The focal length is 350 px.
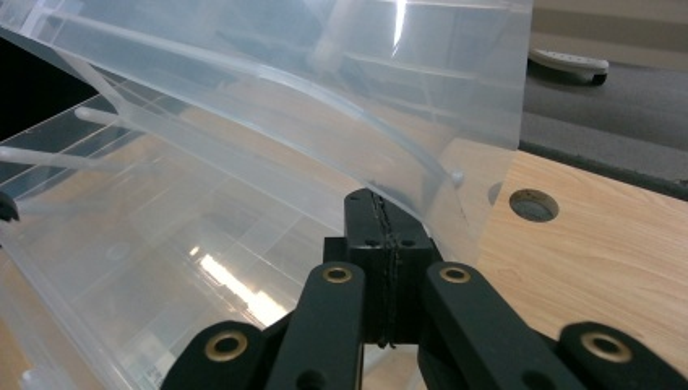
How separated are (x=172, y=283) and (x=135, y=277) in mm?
46

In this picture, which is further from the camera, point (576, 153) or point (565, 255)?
point (576, 153)

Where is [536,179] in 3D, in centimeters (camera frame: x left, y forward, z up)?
(-22.6, 41.1, 1.8)

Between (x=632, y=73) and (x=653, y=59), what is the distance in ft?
2.33

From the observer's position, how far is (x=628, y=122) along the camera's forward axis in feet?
4.63

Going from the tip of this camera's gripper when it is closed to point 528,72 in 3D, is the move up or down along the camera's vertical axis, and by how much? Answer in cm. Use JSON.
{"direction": "up", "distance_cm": 62.2}

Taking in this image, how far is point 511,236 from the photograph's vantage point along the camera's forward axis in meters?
0.36

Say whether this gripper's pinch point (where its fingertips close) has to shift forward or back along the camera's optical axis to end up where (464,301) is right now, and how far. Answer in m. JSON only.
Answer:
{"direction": "back", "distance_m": 0.047}

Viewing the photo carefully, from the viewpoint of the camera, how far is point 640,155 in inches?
50.77

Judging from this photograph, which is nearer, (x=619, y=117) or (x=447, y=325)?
(x=447, y=325)

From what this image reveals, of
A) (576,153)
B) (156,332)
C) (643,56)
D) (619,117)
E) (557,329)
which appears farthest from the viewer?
(619,117)

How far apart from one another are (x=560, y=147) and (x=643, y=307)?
1253 millimetres

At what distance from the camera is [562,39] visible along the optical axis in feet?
3.89

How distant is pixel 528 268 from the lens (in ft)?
1.08

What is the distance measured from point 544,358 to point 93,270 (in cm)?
44.2

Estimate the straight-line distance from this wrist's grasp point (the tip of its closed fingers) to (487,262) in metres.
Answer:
0.27

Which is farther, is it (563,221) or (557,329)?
(563,221)

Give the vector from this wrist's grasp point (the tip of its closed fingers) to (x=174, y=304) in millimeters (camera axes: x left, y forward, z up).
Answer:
(169, 222, -98)

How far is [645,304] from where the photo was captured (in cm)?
29.5

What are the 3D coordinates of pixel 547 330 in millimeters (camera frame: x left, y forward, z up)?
(-169, 289, -112)

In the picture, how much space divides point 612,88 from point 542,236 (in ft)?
5.51

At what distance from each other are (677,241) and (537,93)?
1.50 m

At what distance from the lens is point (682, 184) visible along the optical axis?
1169mm

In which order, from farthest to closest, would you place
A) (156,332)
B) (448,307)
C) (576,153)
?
(576,153) > (156,332) > (448,307)

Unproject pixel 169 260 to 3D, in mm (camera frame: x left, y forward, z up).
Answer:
(181, 366, -69)

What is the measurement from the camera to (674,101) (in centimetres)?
147.0

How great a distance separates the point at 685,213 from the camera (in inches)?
14.00
